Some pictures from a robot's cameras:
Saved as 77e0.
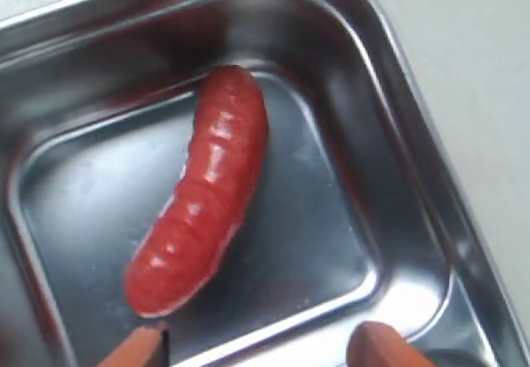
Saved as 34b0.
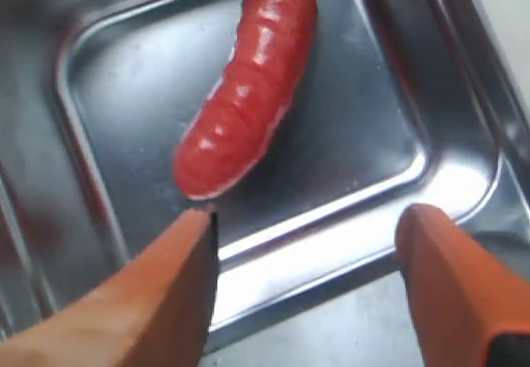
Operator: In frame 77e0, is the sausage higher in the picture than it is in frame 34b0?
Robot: no
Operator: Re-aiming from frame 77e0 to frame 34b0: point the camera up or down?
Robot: down
